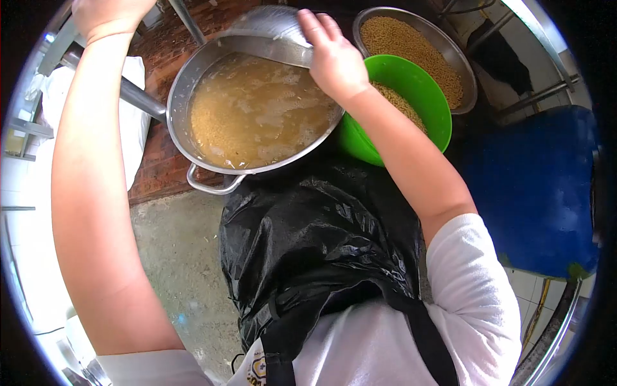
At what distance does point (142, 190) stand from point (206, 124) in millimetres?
535

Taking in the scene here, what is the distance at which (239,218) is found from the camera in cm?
50.2

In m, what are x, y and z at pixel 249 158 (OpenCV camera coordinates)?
(-0.123, -0.085, 0.427)

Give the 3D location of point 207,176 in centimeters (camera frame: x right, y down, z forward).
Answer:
(-36.8, -7.5, 68.8)

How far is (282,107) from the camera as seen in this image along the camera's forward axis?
425 millimetres

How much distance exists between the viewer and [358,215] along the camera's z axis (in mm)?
448

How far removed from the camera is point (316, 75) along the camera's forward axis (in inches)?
10.83

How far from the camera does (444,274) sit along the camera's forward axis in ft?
0.63

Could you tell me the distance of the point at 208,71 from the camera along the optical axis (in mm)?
427

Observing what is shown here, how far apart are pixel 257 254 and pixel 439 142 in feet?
1.78

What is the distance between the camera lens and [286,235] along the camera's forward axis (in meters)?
0.40

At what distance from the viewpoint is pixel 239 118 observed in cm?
43.2

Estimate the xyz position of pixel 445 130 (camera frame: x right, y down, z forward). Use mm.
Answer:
(365, -171, 396)

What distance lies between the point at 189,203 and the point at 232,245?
0.48 m

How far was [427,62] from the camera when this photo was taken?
62.8 cm

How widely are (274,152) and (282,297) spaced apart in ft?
0.98

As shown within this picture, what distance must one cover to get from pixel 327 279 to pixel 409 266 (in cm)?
22.3

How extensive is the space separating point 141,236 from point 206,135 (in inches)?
32.57
